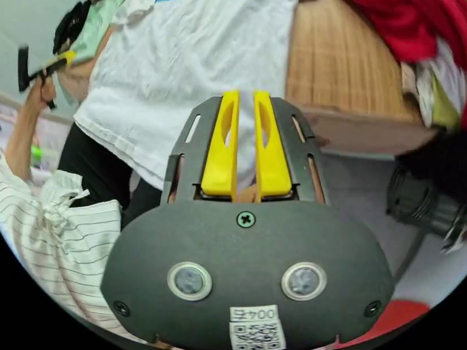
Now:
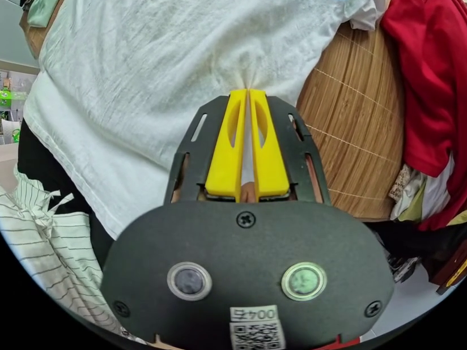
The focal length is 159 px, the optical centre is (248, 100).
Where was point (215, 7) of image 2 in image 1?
[223, 8]
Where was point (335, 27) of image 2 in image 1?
out of view
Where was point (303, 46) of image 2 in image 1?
[277, 10]
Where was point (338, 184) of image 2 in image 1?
[342, 85]
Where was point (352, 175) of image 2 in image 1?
[351, 77]
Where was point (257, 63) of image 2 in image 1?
[253, 25]
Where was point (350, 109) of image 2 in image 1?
[324, 34]
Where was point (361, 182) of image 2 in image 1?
[364, 81]
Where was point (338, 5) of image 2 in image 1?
out of view
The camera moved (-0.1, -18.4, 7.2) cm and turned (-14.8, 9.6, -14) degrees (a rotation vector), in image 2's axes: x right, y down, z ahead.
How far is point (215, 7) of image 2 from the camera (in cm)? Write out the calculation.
Same point in image 1: (223, 8)
Lens distortion: too large to triangulate
Estimated depth ≈ 18.8 cm
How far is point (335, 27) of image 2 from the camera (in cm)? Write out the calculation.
Same point in image 1: out of view, so can't triangulate
Estimated depth ≈ 18.9 cm
